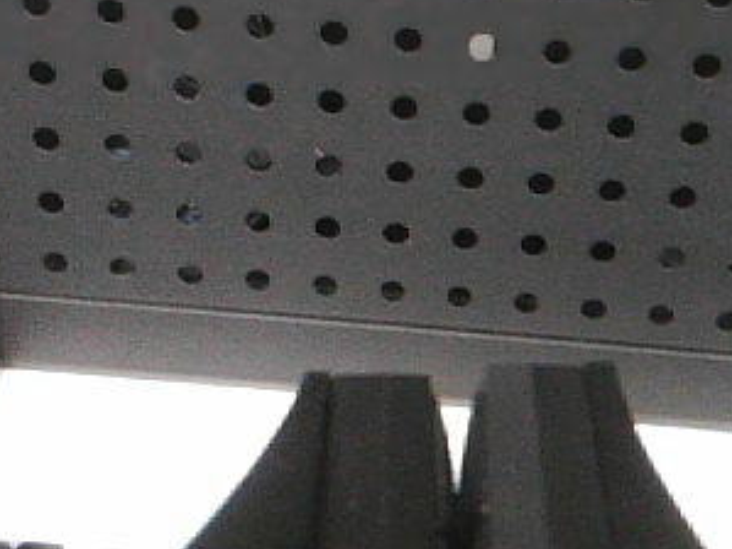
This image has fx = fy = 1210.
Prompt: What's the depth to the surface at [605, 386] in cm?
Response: around 10.7 centimetres

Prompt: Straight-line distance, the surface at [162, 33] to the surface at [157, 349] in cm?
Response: around 8.3 centimetres

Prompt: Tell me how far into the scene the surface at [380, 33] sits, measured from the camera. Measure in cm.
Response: around 25.7 centimetres

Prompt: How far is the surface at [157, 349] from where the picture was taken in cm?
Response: around 30.6 centimetres

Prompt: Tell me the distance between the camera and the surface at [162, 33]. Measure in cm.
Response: around 26.2 centimetres

